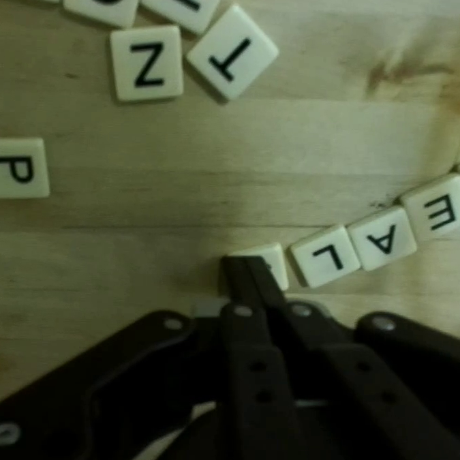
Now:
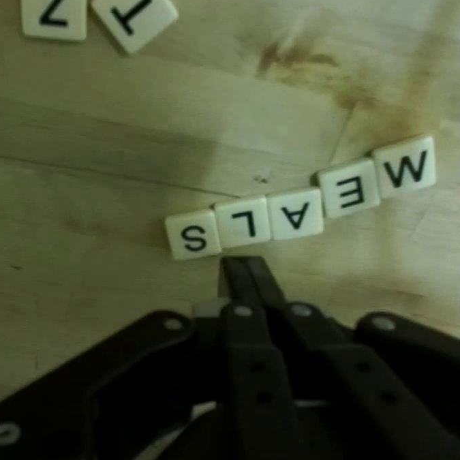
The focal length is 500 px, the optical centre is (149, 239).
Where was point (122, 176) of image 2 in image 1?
[228, 225]
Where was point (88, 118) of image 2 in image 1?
[189, 172]
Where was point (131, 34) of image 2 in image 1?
[230, 80]
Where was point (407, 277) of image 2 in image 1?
out of view
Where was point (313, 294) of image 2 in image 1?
[443, 315]
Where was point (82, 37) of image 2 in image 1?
[179, 92]
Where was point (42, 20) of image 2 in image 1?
[137, 83]
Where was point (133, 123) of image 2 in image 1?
[236, 169]
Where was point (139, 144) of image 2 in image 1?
[244, 190]
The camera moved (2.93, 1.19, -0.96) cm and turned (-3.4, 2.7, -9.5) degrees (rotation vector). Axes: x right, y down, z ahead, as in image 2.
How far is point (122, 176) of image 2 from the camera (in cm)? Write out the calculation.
Same point in image 1: (228, 225)
Lens distortion: small
Without the rotation = (228, 225) rotated by (3.4, -2.7, 9.5) degrees = (208, 207)
Disparity in x = 208 - 122 = 86 px
Pixels from centre = 208 - 149 = 59 px
Depth = (focal length * move right - pixels from centre * move ahead) / disparity = (500 * 2.93 - 59 * (-0.96)) / 86 = (1465 - (-56.64)) / 86 = 1521.64 / 86 = 17.7 cm
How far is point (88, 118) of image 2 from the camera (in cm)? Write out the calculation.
Same point in image 1: (189, 172)
Lens distortion: small
Without the rotation = (189, 172) rotated by (3.4, -2.7, 9.5) degrees = (179, 148)
Disparity in x = 179 - 88 = 91 px
Pixels from centre = 179 - 149 = 30 px
Depth = (focal length * move right - pixels from centre * move ahead) / disparity = (500 * 2.93 - 30 * (-0.96)) / 91 = (1465 - (-28.8)) / 91 = 1493.8 / 91 = 16.4 cm
